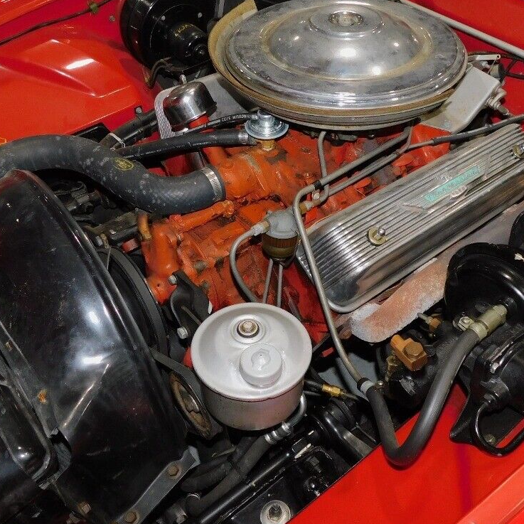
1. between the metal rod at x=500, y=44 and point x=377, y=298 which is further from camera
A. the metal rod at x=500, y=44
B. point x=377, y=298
A
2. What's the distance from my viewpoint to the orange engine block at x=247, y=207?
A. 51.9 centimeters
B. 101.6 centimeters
B
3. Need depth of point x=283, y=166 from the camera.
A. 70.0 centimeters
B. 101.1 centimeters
B
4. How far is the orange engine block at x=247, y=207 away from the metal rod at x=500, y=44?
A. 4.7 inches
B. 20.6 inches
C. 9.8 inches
B
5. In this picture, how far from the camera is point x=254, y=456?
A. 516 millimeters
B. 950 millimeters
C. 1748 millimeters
B
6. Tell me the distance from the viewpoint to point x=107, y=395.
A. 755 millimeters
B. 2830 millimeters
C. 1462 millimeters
A
